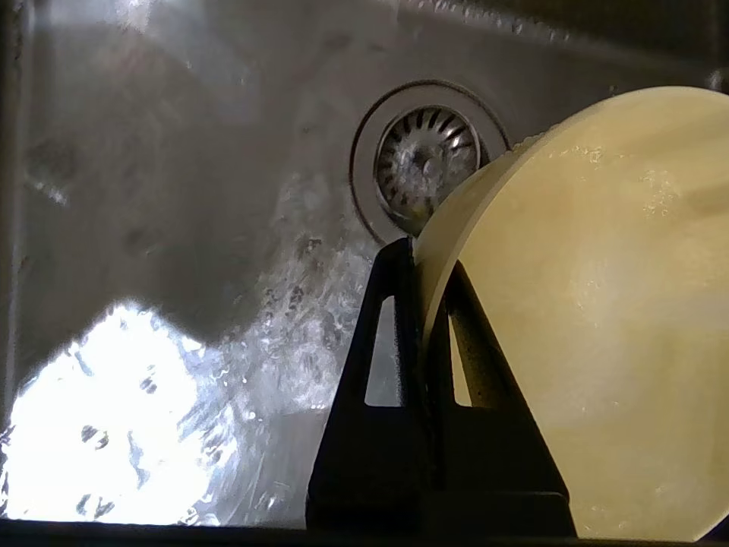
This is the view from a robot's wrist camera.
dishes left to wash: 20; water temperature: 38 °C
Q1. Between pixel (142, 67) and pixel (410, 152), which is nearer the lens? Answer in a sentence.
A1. Of pixel (410, 152) and pixel (142, 67), the camera is closer to pixel (142, 67).

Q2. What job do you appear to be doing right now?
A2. I seem to be washing or rinsing a dish.

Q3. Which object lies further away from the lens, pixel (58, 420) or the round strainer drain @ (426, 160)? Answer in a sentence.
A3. Between pixel (58, 420) and the round strainer drain @ (426, 160), the more distant from the lens is the round strainer drain @ (426, 160).

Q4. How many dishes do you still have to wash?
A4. I still have 20 dishes left to wash.

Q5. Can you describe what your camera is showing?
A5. A black gripper is holding the rim of a pale yellow, rounded dish over a wet metal sink with a round drain, and bright light is reflecting off the lower left of the sink.

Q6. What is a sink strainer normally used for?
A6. It lets water drain away while catching bits of food.

